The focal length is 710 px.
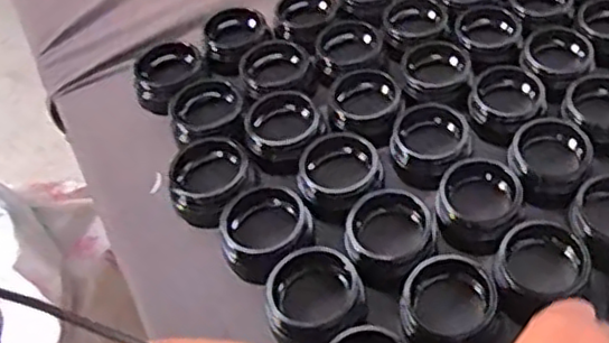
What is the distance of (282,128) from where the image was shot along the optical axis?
23.73 inches

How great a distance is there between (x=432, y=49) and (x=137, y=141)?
26.3 cm

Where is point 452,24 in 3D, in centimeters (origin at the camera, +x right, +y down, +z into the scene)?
(13.8, -13.7, 63.8)

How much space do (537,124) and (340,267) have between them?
194mm

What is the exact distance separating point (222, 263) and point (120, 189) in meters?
0.107

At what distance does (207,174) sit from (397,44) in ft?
0.713

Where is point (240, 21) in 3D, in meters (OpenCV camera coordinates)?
(-0.060, -0.143, 0.681)

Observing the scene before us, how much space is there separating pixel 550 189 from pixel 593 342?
20.1 cm

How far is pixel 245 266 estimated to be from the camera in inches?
21.63

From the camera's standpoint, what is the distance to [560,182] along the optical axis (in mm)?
533

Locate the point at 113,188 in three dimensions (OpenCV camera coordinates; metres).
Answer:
(-0.148, 0.011, 0.603)

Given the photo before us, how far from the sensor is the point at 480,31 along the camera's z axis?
2.086ft

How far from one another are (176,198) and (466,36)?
0.291 meters

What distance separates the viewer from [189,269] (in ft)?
1.841

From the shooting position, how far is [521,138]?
54.3cm

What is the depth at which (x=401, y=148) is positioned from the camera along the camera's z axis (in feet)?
1.877

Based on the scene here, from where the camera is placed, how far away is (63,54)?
73.3 cm

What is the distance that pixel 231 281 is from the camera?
55.5 centimetres
